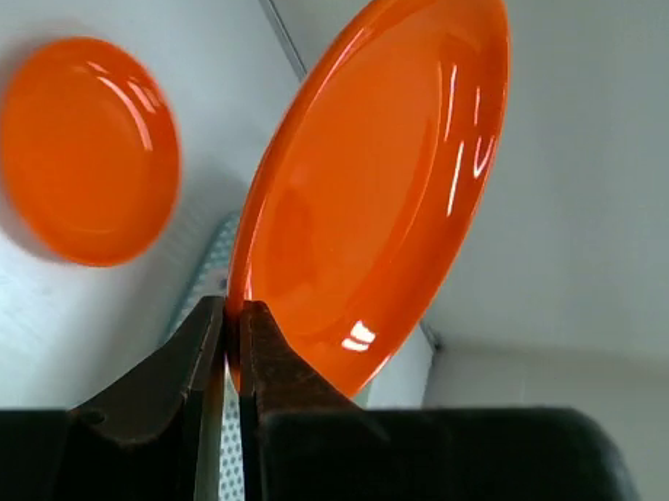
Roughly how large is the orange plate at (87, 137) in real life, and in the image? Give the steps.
True size ≈ 14.3 cm
Edges: (66, 39), (111, 264)
Apparent size = √((111 − 66)² + (264 − 39)²) = 229 px
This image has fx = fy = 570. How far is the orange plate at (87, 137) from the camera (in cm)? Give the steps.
Depth = focal length × true size / apparent size = 570 × 14.3 / 229 = 35.6 cm
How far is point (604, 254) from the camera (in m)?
0.70
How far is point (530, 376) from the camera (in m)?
0.99
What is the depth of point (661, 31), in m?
0.47
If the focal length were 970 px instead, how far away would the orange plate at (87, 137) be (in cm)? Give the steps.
Depth = focal length × true size / apparent size = 970 × 14.3 / 229 = 60.6 cm
